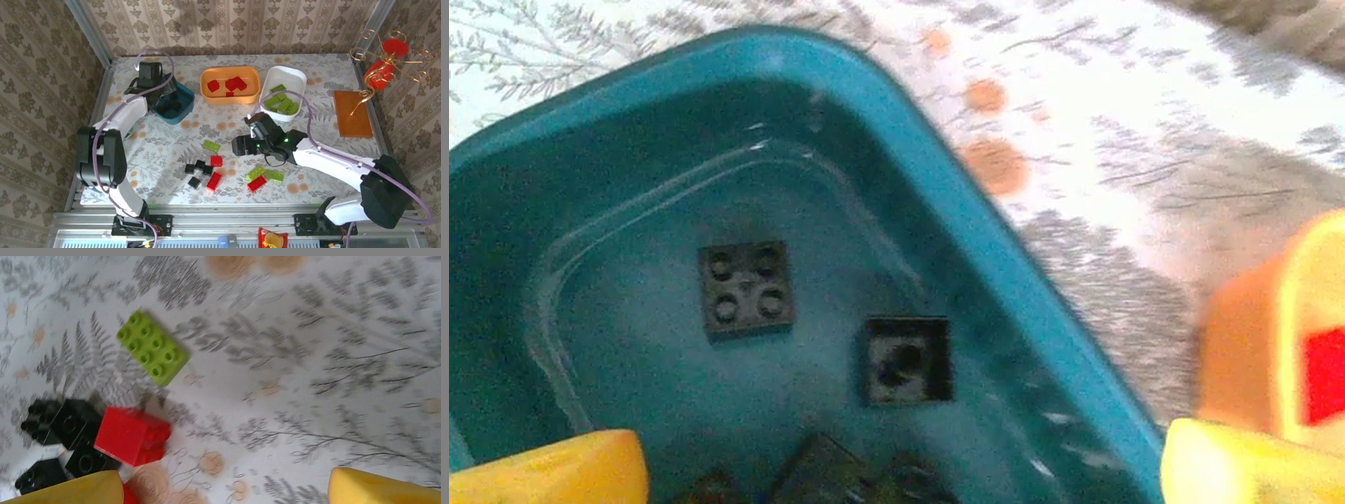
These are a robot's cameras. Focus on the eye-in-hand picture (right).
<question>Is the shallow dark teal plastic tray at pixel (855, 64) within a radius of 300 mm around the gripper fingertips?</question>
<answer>yes</answer>
